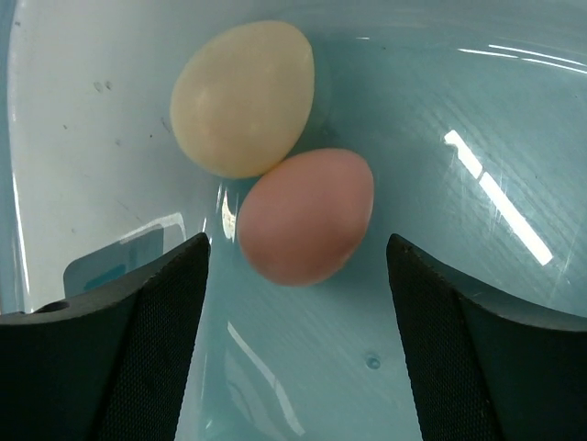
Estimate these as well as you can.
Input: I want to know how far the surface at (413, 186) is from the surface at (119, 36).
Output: Around 155 millimeters, point to point.
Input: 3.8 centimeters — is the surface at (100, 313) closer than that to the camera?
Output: No
